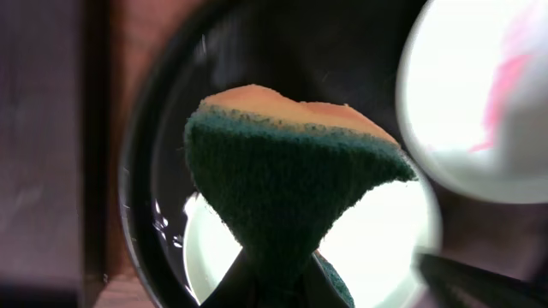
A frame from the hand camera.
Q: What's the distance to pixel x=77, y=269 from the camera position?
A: Roughly 22.1 cm.
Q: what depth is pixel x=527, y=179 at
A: Depth: 21.9 cm.
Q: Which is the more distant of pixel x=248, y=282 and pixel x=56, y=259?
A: That's pixel x=56, y=259.
